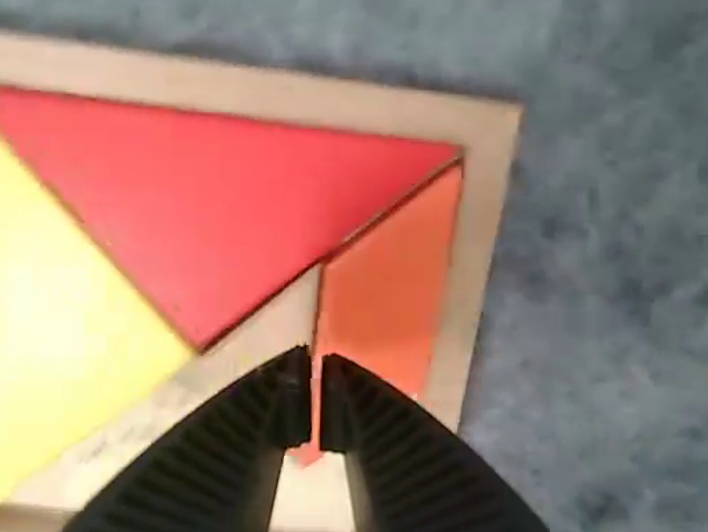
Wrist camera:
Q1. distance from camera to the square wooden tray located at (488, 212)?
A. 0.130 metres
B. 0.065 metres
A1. A.

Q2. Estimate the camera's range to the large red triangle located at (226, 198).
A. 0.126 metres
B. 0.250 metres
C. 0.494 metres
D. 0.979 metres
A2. A.

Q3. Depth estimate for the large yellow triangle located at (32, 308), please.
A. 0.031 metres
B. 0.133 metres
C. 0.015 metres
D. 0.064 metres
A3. B.

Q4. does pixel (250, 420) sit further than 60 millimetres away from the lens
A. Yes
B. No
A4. A.

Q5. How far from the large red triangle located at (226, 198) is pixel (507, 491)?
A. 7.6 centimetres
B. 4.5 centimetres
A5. A.

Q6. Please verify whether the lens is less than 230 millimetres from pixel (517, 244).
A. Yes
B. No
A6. A.

